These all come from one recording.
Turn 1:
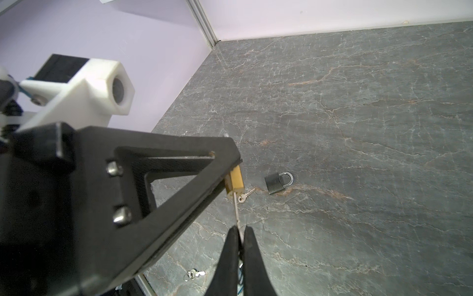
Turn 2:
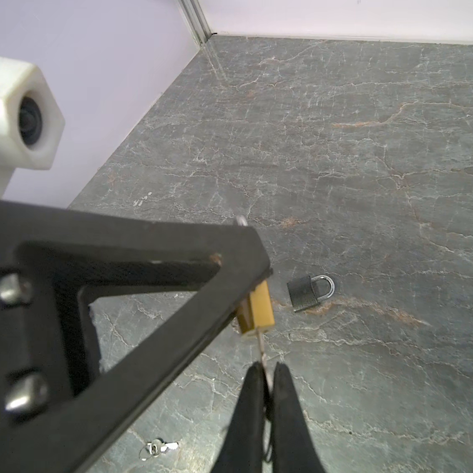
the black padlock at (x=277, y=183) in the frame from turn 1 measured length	5 cm
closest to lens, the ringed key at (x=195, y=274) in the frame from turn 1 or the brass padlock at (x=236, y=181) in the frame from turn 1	the brass padlock
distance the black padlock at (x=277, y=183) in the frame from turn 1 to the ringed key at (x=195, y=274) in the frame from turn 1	21 cm
